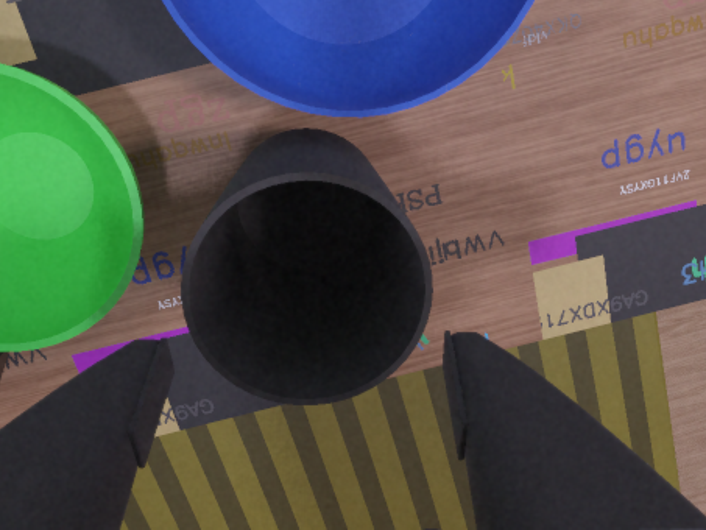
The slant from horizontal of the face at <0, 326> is 72 degrees.
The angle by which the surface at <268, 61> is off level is 58 degrees.
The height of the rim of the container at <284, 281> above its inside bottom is 3.2 inches.
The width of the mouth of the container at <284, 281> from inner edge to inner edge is 2.0 inches.
